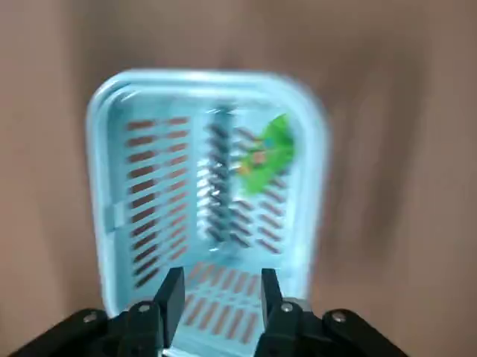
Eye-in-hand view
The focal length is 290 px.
Q: What is the separation between the fingertips and the green snack?
A: The fingertips are 25.5 centimetres from the green snack.
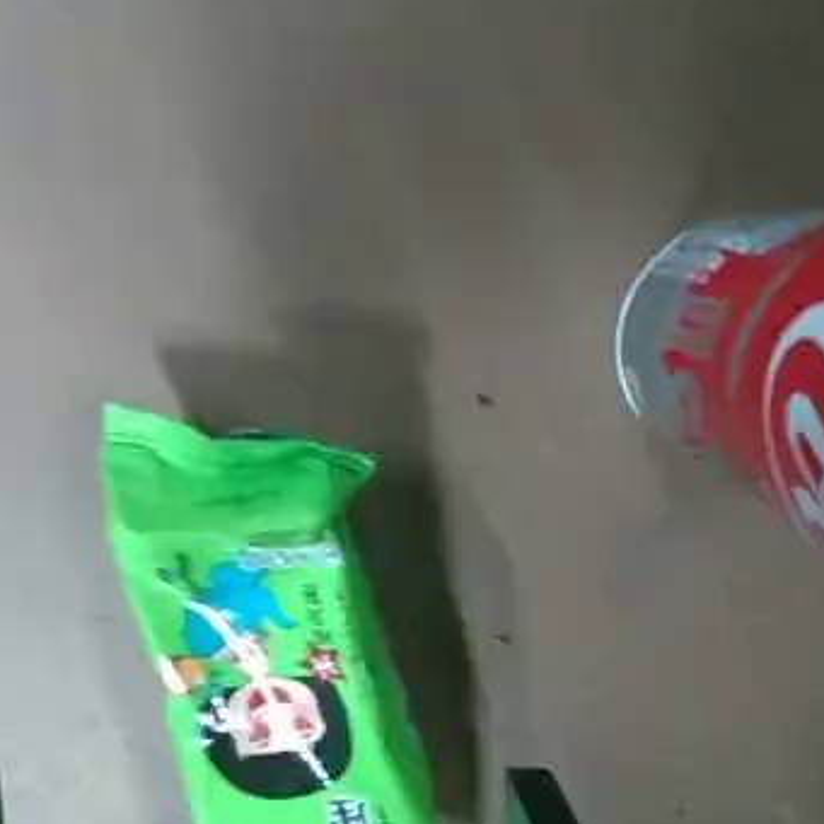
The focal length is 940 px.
Q: What is the separation between the fingertips and the green snack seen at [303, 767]?
A: The fingertips are 4.0 centimetres from the green snack.
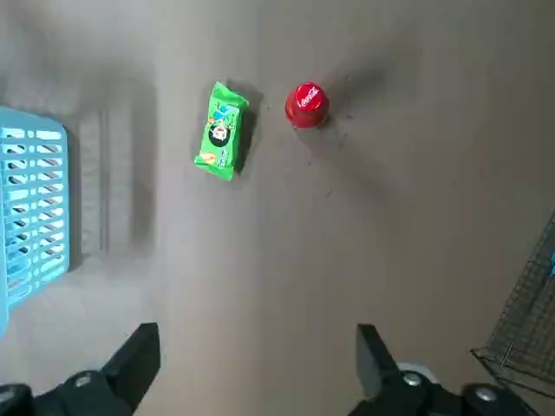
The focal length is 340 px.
Q: What is the separation between the fingertips and the green snack?
A: The fingertips are 36.3 centimetres from the green snack.
